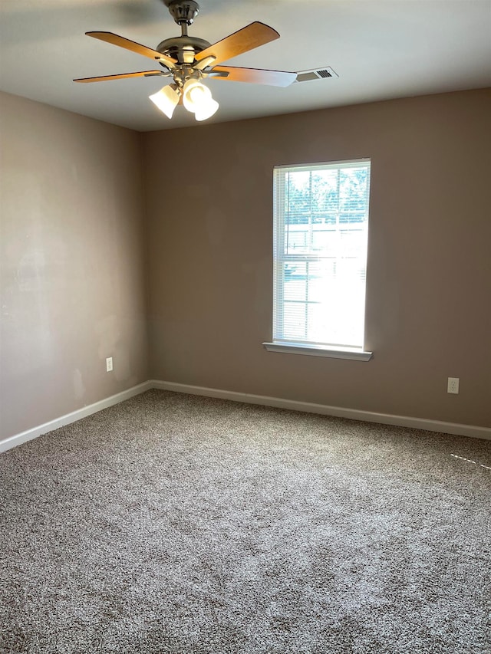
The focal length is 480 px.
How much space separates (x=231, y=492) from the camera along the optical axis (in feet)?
8.95

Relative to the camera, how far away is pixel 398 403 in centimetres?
369

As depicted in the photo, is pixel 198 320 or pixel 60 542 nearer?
pixel 60 542

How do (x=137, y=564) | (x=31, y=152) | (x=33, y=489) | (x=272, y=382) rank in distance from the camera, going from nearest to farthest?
(x=137, y=564) → (x=33, y=489) → (x=31, y=152) → (x=272, y=382)

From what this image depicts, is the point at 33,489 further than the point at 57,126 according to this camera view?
No

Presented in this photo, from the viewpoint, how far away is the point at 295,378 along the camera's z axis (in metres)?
4.04

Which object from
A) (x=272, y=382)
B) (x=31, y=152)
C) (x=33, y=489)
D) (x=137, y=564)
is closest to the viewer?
(x=137, y=564)

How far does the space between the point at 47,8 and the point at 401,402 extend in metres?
3.26

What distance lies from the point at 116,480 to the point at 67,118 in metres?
2.67

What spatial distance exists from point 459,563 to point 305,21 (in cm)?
251

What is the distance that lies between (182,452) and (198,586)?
51.0 inches

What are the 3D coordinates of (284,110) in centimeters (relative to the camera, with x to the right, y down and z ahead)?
(29, -165, 364)

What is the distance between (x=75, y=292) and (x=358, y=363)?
2.32m

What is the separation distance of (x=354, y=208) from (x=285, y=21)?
5.49ft

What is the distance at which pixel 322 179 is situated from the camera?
3699mm

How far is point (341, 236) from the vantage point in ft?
12.1

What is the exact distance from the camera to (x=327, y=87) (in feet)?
10.1

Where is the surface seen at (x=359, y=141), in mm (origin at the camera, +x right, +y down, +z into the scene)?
(841, -1370, 3529)

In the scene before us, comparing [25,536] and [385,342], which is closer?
[25,536]

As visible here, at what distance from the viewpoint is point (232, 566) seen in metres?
2.12

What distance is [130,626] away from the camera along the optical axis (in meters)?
1.78

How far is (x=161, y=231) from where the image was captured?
4.44m

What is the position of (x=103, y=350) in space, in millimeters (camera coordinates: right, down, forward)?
(-1224, 199, 4137)
